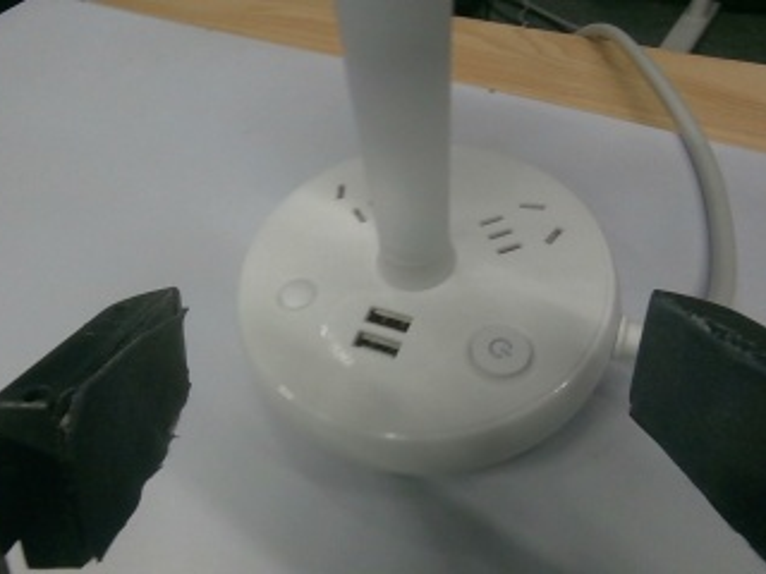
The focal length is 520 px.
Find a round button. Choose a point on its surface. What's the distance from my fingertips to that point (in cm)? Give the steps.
Where the fingertips would meet: pixel (397, 317), depth ~ 11.2 cm
Round button: pixel (499, 345), depth ~ 13.9 cm
Forward = object depth - fingertip depth = 13.9 - 11.2 = 2.7 cm
Right of the fingertips ~ 2.9 cm
Down from the fingertips ~ 0.9 cm
Distance = sqrt(forward**2 + right**2 + down**2) = sqrt(2.7**2 + 2.9**2 + 0.9**2) = 4.1 cm
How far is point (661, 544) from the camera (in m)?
0.13
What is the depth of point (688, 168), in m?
0.21
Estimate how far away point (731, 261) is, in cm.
17.2
